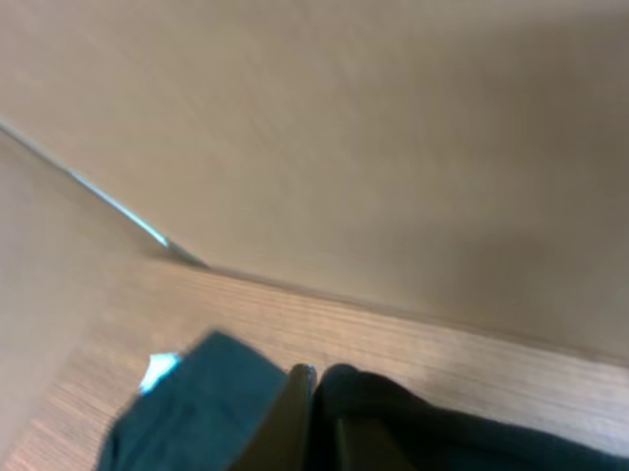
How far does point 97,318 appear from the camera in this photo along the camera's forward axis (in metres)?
0.481

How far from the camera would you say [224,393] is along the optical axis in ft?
1.152

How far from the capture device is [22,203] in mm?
396

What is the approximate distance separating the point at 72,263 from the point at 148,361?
0.429 ft

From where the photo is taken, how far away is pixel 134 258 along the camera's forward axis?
507 millimetres

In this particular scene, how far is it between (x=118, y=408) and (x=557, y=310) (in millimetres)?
386

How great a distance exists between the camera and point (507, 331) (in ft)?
0.978

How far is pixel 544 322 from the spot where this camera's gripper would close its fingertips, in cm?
22.2

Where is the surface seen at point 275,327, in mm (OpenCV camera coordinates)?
(-35, 85, 394)

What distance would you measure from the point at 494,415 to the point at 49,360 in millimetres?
429

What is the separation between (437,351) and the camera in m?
0.324

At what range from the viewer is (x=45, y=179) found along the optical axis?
1.338 feet

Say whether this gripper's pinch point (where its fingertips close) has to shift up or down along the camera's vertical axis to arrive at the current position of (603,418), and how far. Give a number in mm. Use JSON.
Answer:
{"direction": "down", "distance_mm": 81}

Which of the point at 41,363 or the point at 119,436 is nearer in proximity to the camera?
the point at 119,436

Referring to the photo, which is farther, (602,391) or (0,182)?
(0,182)

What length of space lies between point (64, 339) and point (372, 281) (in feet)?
1.145

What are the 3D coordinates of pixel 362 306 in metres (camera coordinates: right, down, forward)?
(0.041, 0.061, 0.366)

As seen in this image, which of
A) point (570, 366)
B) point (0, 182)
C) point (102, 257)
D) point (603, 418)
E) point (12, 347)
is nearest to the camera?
point (603, 418)

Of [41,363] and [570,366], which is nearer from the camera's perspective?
[570,366]

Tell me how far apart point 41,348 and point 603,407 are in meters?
0.493

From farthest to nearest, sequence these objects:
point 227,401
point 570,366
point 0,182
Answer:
point 0,182
point 227,401
point 570,366

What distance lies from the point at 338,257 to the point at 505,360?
0.142 m

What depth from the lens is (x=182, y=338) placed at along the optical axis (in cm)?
42.9

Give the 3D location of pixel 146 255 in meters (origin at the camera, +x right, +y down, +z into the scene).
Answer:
(-0.203, 0.024, 0.517)

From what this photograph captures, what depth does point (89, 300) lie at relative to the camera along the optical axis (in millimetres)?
471

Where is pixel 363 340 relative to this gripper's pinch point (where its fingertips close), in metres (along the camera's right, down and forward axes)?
(0.040, 0.054, 0.257)

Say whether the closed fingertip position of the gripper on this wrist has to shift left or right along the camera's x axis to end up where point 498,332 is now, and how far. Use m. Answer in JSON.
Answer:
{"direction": "right", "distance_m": 0.132}
